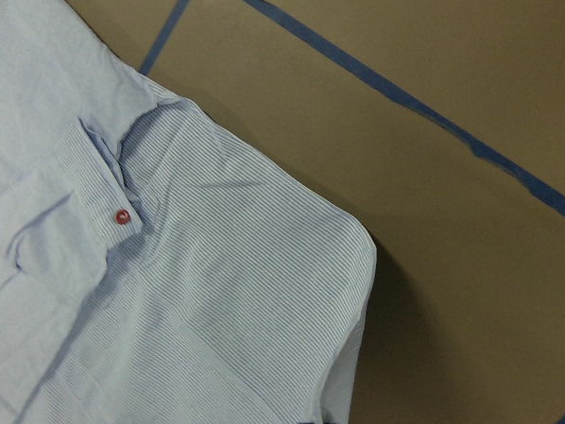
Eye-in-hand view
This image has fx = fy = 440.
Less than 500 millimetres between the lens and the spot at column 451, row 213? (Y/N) Y.
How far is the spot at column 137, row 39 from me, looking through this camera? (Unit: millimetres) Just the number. 373
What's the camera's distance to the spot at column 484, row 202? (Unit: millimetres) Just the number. 279
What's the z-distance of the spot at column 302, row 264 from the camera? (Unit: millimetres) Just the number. 319
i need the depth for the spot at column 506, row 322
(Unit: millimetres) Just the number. 274
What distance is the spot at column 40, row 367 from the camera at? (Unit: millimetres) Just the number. 413
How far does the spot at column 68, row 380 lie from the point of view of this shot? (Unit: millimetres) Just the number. 400
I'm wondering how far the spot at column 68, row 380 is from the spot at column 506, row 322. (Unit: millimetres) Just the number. 370
